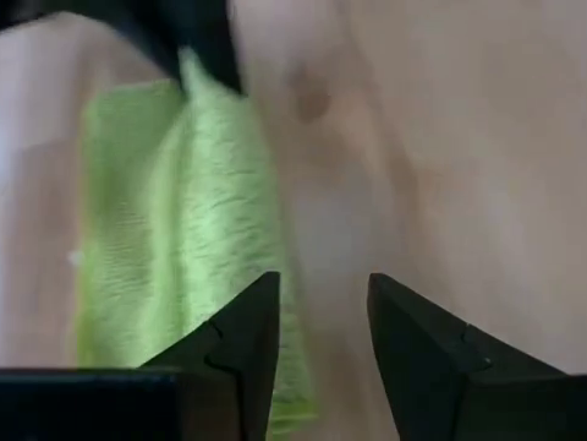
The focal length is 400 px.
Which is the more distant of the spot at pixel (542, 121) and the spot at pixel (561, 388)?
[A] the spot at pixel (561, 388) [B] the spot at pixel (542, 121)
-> [B]
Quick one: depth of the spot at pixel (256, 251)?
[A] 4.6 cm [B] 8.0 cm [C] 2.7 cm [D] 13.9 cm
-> [D]
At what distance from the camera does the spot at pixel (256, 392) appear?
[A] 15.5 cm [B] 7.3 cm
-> [B]
